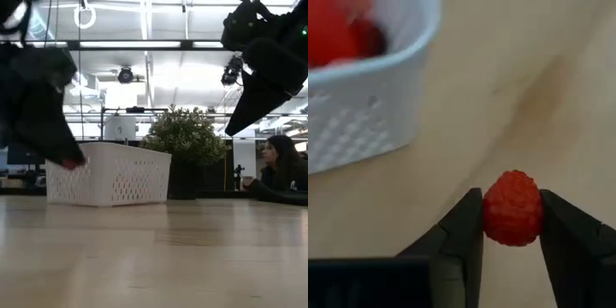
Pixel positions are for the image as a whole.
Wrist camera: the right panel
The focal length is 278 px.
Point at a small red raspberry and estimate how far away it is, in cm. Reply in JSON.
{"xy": [512, 208], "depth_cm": 9.1}
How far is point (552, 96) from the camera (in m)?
0.201
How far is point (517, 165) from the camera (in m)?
0.174
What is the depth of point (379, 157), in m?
0.158
